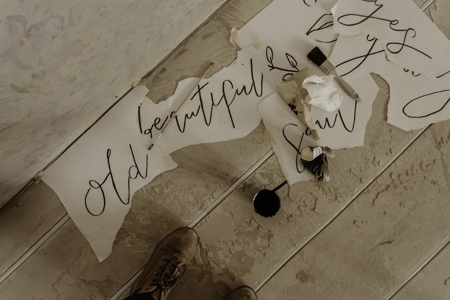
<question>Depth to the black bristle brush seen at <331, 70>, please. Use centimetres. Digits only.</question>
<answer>87.4</answer>
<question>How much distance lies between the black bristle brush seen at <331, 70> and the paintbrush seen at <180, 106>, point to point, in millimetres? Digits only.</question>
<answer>392</answer>
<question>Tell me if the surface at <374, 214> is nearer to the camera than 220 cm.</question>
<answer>Yes</answer>
